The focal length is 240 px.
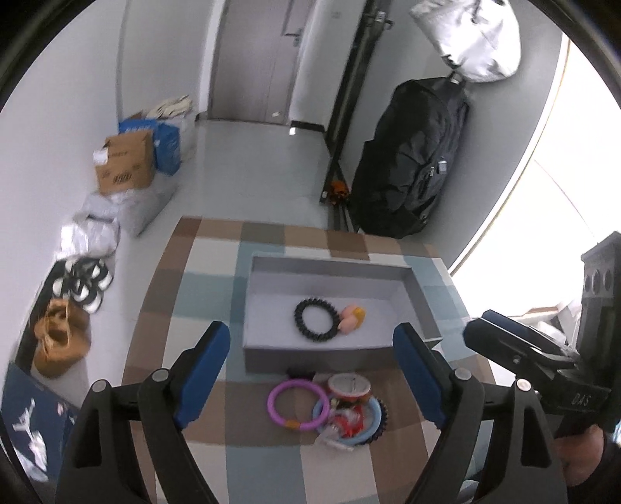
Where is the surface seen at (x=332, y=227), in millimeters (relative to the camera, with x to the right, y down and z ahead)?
(106, -171, 1092)

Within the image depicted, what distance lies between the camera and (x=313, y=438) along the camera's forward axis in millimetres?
169

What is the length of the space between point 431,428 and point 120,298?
87.0 cm

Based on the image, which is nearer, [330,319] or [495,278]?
[330,319]

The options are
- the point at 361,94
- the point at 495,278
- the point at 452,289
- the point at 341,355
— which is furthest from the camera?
the point at 361,94

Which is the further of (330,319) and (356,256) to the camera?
(356,256)

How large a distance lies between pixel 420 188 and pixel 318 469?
536mm

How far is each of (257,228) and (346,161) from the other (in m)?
1.15

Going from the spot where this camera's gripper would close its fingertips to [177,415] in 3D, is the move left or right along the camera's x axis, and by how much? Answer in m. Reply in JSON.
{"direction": "left", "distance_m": 0.039}

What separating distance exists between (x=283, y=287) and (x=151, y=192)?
0.93 metres

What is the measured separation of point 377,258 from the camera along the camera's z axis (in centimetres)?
35.4

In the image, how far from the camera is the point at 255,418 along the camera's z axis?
0.17m

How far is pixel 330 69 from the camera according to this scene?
1711mm

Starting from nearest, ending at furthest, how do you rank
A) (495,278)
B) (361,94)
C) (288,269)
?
(288,269) < (495,278) < (361,94)

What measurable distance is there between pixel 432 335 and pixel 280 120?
2.48 metres

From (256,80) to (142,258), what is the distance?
2023 millimetres

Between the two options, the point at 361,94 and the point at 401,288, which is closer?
the point at 401,288

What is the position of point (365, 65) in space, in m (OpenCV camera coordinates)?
(0.219, -0.789, 0.685)

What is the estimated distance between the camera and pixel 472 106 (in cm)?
36.3

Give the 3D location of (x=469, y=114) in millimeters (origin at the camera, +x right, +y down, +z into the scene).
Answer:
(368, -345, 376)

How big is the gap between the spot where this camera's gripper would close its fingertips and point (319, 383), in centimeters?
11.1

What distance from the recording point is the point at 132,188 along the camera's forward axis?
2.564 feet

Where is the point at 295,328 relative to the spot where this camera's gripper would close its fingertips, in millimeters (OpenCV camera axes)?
(-15, 32, 113)

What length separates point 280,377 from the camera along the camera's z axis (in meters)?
0.21

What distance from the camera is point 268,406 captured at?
0.18 metres

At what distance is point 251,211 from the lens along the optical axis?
41.73 inches

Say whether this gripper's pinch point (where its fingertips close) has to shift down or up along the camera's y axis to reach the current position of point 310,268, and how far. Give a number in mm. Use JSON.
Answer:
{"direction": "up", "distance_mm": 30}
